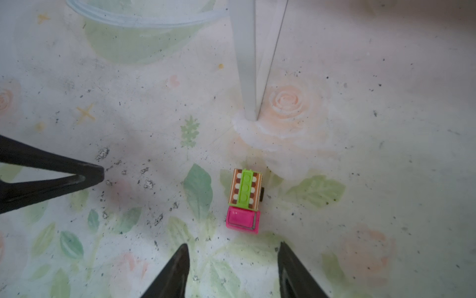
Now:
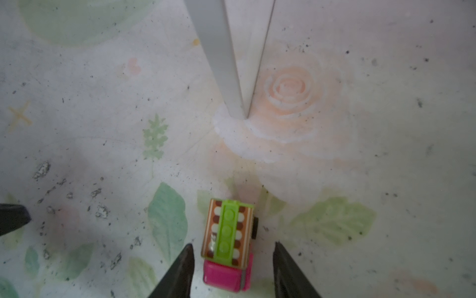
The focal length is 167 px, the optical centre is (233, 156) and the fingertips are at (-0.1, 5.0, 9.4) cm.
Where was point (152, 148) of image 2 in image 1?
[187, 139]
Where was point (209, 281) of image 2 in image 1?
[232, 221]
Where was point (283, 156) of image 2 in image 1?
[282, 147]
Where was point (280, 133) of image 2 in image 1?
[279, 131]
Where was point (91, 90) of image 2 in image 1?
[141, 97]
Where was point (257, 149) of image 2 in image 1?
[263, 142]
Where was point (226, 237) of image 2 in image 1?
[244, 191]
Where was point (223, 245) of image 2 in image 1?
[243, 196]
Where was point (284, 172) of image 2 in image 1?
[282, 158]
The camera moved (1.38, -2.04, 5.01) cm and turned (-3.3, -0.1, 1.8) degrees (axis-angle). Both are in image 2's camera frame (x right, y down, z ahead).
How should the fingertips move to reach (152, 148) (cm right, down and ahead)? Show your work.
In image 1: (187, 139)
Lens distortion: small
Without the rotation = (187, 139) rotated by (3.3, 0.1, -1.8) degrees = (186, 131)
Disparity in x = 186 − 152 = 34 px
Pixels from centre = 186 − 233 = -47 px
Depth = (focal length × move right − pixels from centre × move ahead) ÷ disparity = (167 × 1.38 − (-47) × 5.01) ÷ 34 = (230.46 − (-235.47)) ÷ 34 = 465.93 ÷ 34 = 13.7 cm
Right of the camera = (x − centre x) × depth ÷ focal length = (152 − 233) × 13.7 ÷ 167 = -6.6 cm
Down from the camera = (y − centre y) × depth ÷ focal length = (148 − 156) × 13.7 ÷ 167 = -0.7 cm
Offset = (right, down, depth) − fingertips = (-6.6, -0.7, 13.7) − (-0.1, 5.0, 9.4) = (-6.5, -5.7, 4.3) cm
Is that point where the fingertips would close? no
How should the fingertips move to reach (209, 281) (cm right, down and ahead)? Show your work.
In image 1: (232, 221)
Lens distortion: small
Without the rotation = (232, 221) rotated by (3.3, 0.1, -1.8) degrees = (234, 210)
Disparity in y = 210 − 281 = -71 px
Pixels from centre = 210 − 156 = 54 px
Depth = (focal length × move down − pixels from centre × move ahead) ÷ disparity = (167 × (-2.04) − 54 × 5.01) ÷ (-71) = (-340.68 − 270.54) ÷ (-71) = -611.22 ÷ (-71) = 8.6 cm
Right of the camera ≈ -1.3 cm
Down from the camera ≈ 6.0 cm
Offset = (right, down, depth) − fingertips = (-1.3, 6.0, 8.6) − (-0.1, 5.0, 9.4) = (-1.2, 1.0, -0.8) cm
Is that point where the fingertips would close? yes
